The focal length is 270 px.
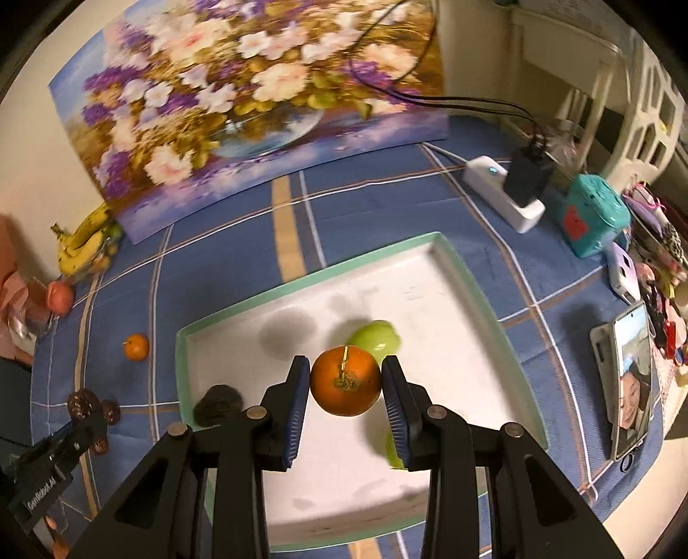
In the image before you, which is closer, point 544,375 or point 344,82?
point 544,375

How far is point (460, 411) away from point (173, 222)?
0.477 metres

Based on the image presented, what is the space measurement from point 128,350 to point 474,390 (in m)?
0.384

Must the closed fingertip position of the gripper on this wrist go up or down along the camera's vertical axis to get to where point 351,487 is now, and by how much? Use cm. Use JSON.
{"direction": "down", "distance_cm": 12.2}

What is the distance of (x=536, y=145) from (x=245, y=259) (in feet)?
1.158

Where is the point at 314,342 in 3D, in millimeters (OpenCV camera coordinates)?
(-26, 44, 240)

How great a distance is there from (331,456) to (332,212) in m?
0.260

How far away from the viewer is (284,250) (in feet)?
0.943

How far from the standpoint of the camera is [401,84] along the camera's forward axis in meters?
0.281

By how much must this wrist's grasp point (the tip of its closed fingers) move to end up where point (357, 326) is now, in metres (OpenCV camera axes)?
(0.012, -0.008, 0.112)

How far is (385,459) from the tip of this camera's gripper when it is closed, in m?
0.117

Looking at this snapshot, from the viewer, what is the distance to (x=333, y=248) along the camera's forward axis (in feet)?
0.914

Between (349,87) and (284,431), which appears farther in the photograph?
(349,87)

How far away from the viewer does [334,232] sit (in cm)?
28.9

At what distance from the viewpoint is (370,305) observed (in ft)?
0.815

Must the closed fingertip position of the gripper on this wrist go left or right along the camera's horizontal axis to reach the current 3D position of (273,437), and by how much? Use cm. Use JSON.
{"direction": "left", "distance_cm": 2.1}

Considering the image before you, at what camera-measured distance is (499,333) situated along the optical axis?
7.61 inches

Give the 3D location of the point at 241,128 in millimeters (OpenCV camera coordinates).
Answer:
(-141, -231, 292)

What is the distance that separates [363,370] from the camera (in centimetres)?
11.7

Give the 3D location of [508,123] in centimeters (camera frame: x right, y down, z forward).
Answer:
(33.8, -35.0, 37.2)

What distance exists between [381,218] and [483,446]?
26.7cm

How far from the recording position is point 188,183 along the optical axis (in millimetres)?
329

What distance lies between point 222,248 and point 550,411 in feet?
1.356

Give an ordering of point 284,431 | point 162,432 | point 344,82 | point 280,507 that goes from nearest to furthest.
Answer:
point 284,431 < point 280,507 < point 162,432 < point 344,82

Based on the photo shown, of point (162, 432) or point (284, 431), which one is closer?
point (284, 431)

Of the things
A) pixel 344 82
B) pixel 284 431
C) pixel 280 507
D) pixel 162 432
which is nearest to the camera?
pixel 284 431

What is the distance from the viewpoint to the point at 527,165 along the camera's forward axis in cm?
19.9
